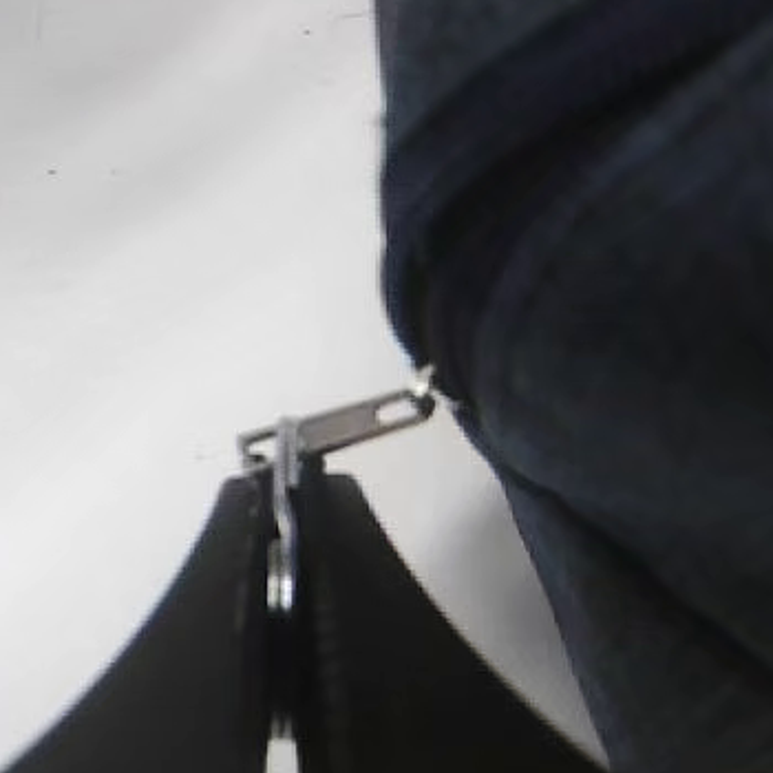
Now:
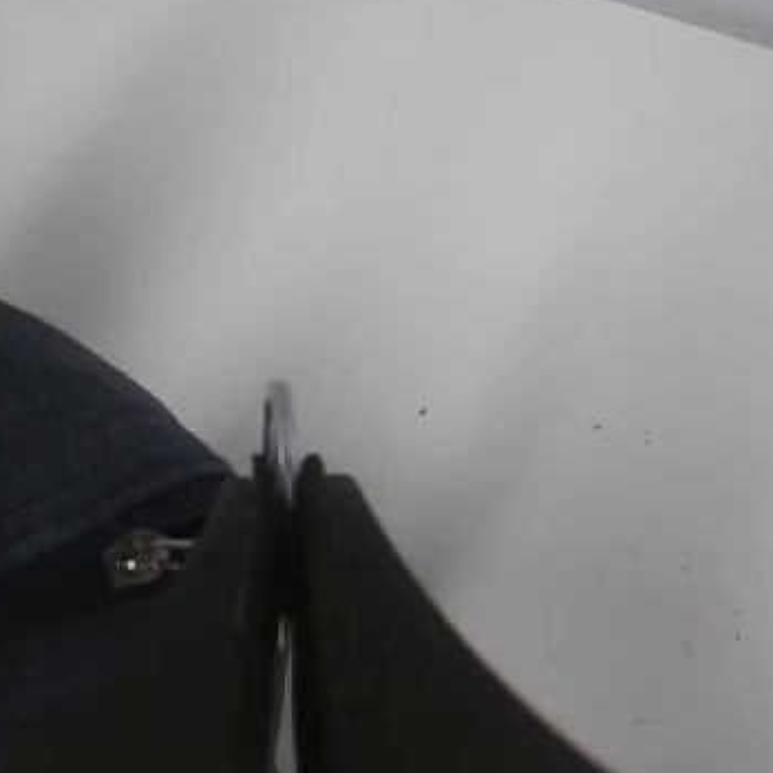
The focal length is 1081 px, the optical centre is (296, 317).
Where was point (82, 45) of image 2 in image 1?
out of view
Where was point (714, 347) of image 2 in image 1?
out of view
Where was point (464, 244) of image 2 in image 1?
out of view
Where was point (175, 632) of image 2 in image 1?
on the gripper
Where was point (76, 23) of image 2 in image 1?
out of view
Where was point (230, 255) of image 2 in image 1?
out of view
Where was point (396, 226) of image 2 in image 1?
out of view
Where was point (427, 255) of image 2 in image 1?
out of view
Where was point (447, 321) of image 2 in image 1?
out of view
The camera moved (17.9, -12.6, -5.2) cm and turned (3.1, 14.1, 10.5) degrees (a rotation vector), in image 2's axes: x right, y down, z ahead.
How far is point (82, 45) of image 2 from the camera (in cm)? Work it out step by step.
Same point in image 1: out of view, so can't triangulate
Depth by eye ≈ 41.4 cm
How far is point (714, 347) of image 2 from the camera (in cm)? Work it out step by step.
Same point in image 1: out of view, so can't triangulate
Depth by eye ≈ 32.4 cm
